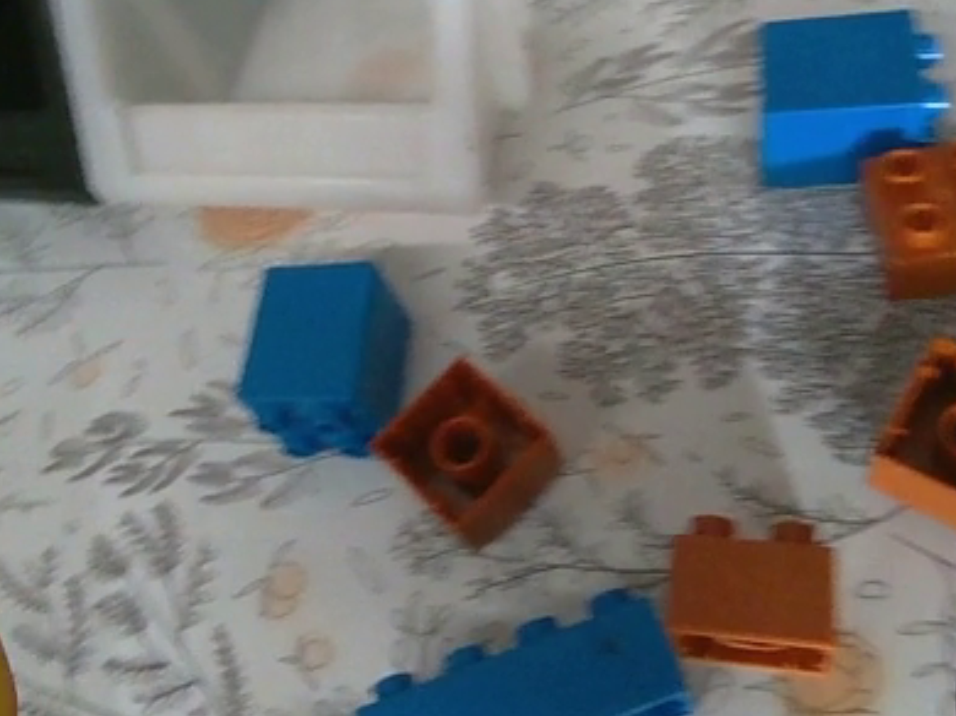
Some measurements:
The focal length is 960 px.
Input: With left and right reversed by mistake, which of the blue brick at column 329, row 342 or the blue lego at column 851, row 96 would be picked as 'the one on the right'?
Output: the blue brick
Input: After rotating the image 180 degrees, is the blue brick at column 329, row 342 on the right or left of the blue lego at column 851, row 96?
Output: right
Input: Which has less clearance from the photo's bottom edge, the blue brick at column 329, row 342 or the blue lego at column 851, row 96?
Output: the blue brick
